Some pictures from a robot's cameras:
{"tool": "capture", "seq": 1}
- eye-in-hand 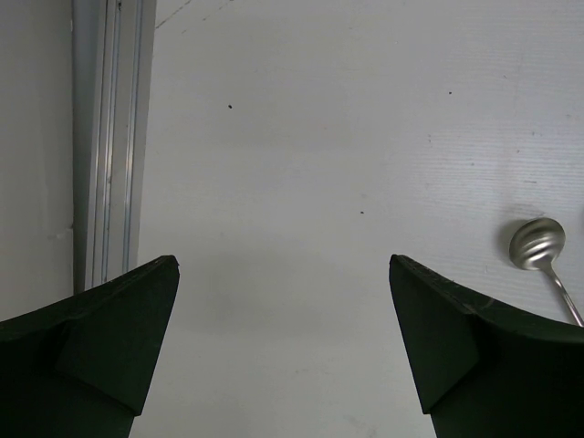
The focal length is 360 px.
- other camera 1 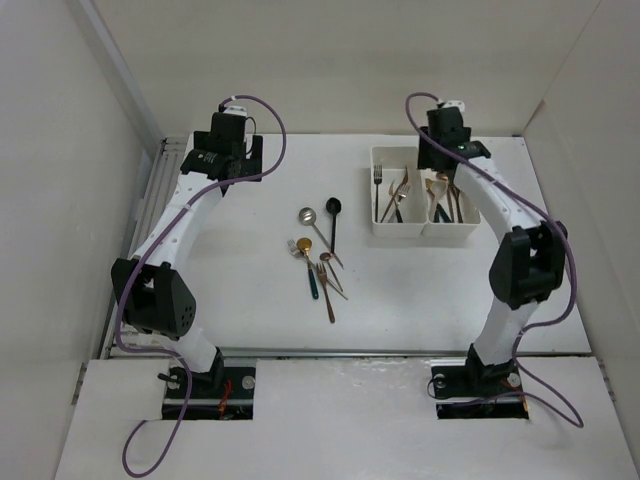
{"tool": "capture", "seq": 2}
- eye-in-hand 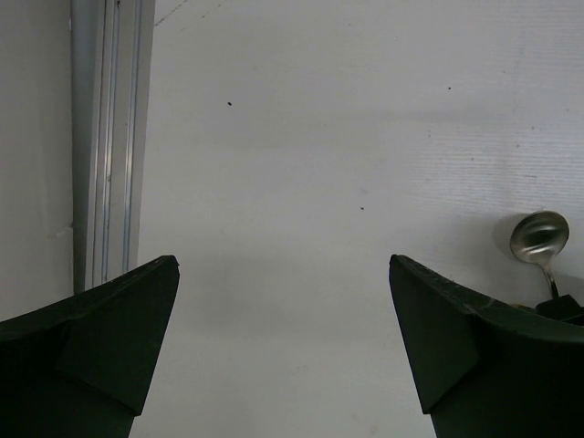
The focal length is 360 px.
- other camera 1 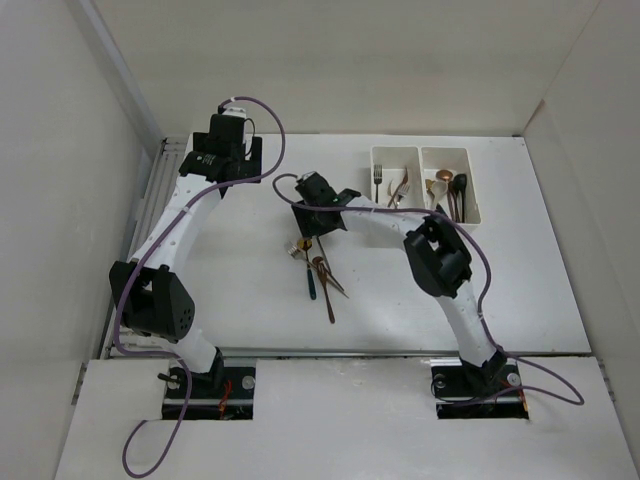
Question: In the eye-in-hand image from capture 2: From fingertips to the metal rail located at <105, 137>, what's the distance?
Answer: 38.0 cm.

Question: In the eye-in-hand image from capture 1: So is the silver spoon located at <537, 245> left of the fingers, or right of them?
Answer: Right.

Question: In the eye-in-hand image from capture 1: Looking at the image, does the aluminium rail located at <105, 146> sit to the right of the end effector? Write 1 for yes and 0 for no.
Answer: 0

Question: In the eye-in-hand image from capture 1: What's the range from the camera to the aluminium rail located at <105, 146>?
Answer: 43.8 cm.

